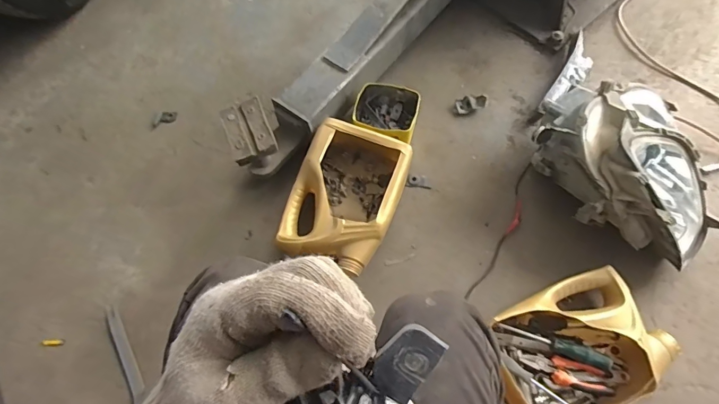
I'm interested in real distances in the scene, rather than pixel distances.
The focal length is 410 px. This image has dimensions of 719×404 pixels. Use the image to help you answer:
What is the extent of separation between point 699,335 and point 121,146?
1249 millimetres

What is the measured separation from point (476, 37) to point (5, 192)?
1183mm

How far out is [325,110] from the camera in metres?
0.86

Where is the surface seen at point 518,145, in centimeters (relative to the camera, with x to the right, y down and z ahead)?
(35.9, -12.8, 93.8)

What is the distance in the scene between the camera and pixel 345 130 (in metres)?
0.86

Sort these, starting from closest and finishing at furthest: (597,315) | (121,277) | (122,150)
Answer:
(597,315) < (121,277) < (122,150)

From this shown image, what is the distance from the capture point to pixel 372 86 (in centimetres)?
93.3

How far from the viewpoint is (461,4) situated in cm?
108.9

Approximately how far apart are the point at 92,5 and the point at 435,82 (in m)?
0.98

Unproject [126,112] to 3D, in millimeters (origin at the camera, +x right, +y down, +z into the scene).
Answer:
(-546, -209, 928)

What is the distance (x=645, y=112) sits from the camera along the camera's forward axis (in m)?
0.76

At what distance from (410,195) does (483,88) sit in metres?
0.34

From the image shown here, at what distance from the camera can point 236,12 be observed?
1.12 meters

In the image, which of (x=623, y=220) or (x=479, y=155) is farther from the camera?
(x=479, y=155)

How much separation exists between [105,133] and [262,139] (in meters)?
0.46

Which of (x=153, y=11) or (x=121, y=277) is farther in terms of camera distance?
(x=153, y=11)

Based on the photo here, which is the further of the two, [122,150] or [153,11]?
[153,11]

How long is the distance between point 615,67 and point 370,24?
63.7cm

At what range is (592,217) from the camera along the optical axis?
79.6 cm

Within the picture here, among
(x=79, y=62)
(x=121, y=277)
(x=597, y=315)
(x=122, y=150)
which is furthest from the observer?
(x=79, y=62)

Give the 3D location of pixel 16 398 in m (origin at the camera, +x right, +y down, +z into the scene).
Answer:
(-0.638, 0.365, 0.737)

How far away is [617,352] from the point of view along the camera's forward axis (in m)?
0.74

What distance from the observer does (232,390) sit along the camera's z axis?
0.18 m
